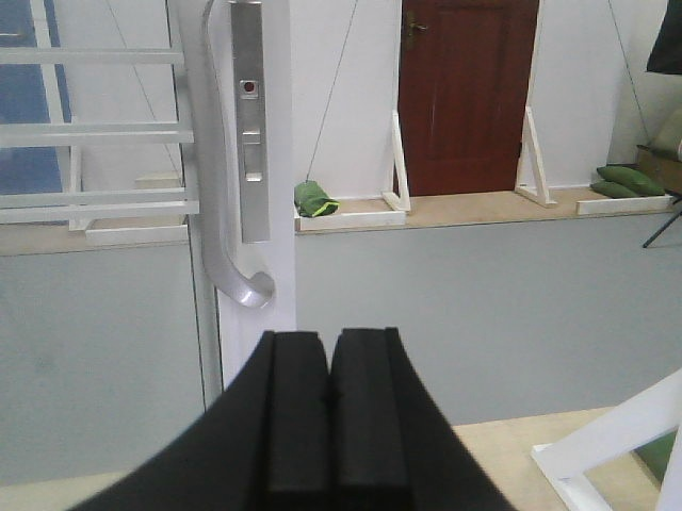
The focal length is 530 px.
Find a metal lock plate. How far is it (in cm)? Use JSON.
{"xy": [253, 118], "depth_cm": 45.6}
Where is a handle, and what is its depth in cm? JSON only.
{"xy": [218, 203], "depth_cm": 42.5}
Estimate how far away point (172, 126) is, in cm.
46.0
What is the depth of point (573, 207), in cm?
308.3
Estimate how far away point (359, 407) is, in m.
0.088
